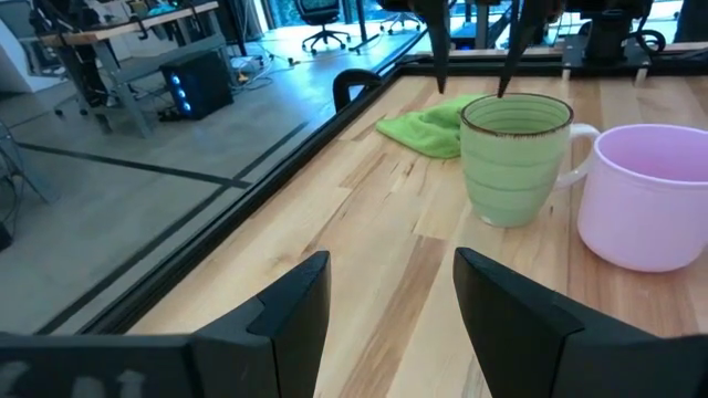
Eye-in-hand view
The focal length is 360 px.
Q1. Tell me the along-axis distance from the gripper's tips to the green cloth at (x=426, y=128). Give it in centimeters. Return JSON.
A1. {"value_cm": 38.5}

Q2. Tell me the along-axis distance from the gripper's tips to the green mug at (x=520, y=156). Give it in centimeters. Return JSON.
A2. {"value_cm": 18.0}

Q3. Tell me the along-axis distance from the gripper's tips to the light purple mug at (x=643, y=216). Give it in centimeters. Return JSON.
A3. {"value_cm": 13.0}

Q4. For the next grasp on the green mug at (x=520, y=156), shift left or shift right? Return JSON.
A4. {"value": "right"}

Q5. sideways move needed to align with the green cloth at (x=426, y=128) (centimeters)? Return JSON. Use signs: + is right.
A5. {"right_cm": 8.0}

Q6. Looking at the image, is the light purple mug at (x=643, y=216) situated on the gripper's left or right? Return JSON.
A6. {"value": "right"}

